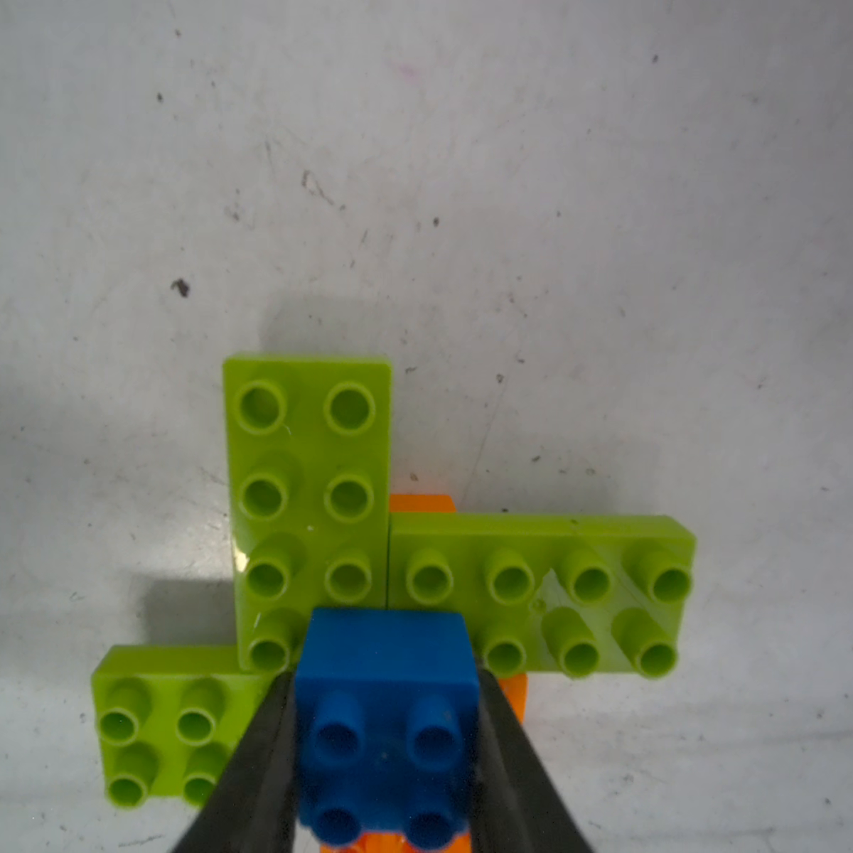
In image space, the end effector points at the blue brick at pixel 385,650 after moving up.
